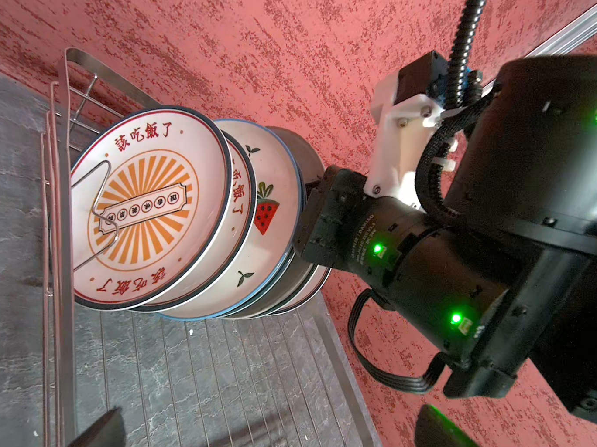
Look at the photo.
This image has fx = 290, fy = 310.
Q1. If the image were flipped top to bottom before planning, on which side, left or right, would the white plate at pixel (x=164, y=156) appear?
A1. left

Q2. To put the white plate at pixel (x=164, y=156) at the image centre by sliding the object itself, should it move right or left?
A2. right

